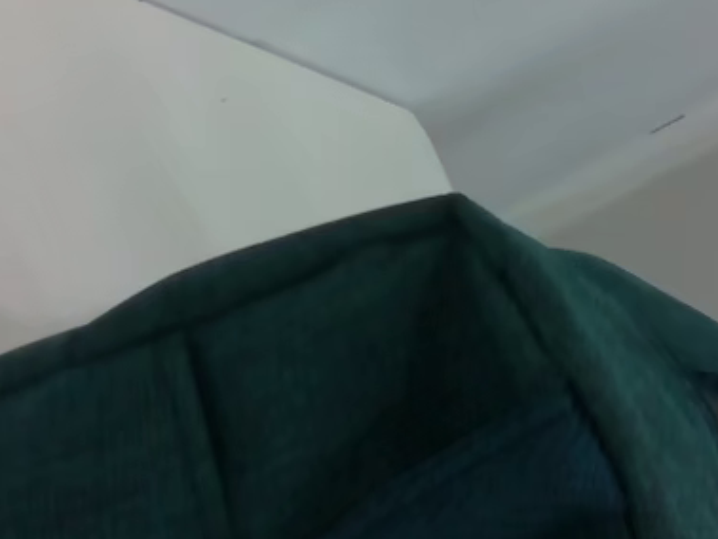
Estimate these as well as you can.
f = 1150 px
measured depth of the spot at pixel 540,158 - 44.1 in.
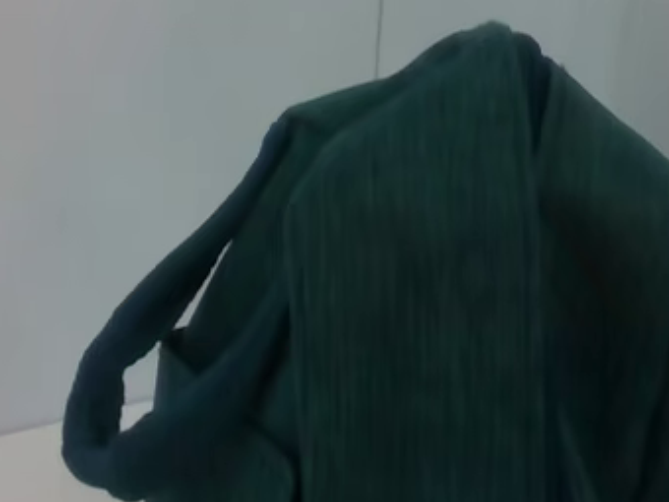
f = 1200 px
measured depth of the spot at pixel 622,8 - 38.1 in.
